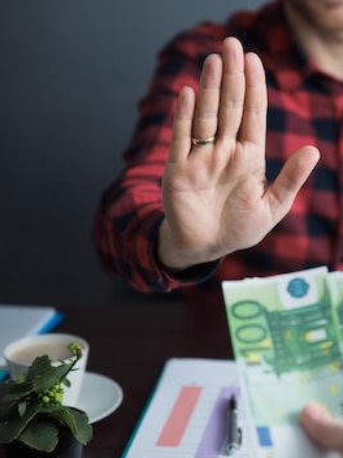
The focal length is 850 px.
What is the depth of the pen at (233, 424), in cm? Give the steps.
Edge pixels: (235, 394), (231, 454)
Real size across the view ≈ 7.2 cm
Apparent size = √((235 − 231)² + (454 − 394)²) = 60 px
Distance from the camera = focal length × real size / apparent size = 850 × 7.2 / 60 = 102.0 cm
